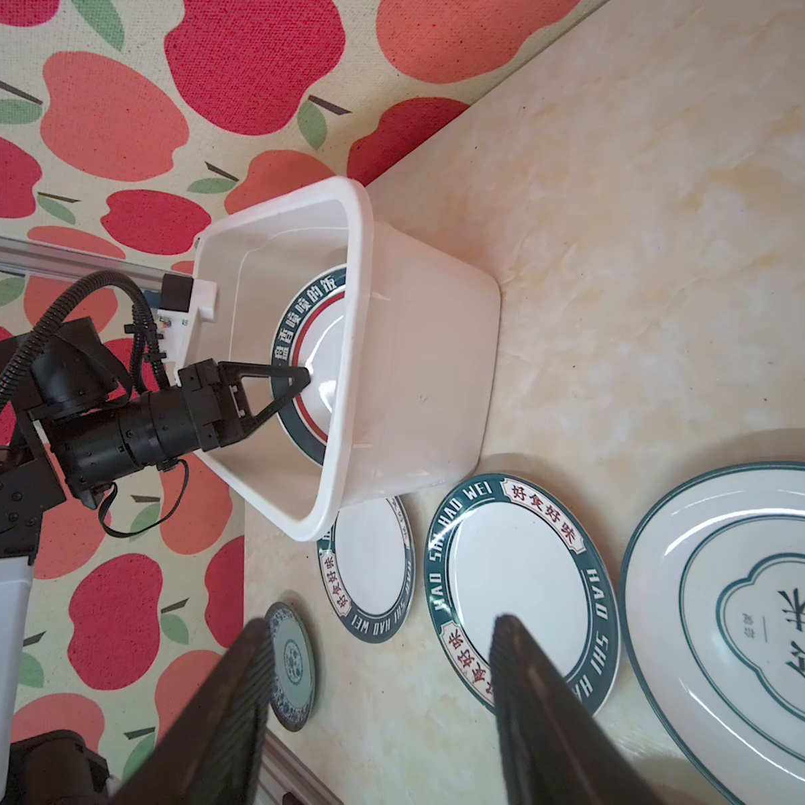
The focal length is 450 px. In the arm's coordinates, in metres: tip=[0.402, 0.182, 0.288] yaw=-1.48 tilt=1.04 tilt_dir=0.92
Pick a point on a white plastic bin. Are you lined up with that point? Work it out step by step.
White plastic bin: pixel (425, 363)
Where the gripper would land if lowered straight down: (734, 523)
Offset right in the picture ≈ -0.153 m
Offset up in the picture ≈ 0.101 m
Picture right, in the arm's axes = (cos(yaw), sin(yaw)) = (cos(-1.48), sin(-1.48)) = (0.091, -0.996)
Picture up, in the arm's axes = (-sin(yaw), cos(yaw)) = (0.996, 0.091)
Move = offset right × picture right + offset up × picture up = -0.153 × (0.091, -0.996) + 0.101 × (0.996, 0.091) = (0.087, 0.162) m
Goal = tip + move = (0.402, 0.182) + (0.087, 0.162) = (0.489, 0.344) m
Length of the move = √(0.087² + 0.162²) = 0.184 m
Lined up (within 0.02 m)? 0.184 ≥ 0.02, so no
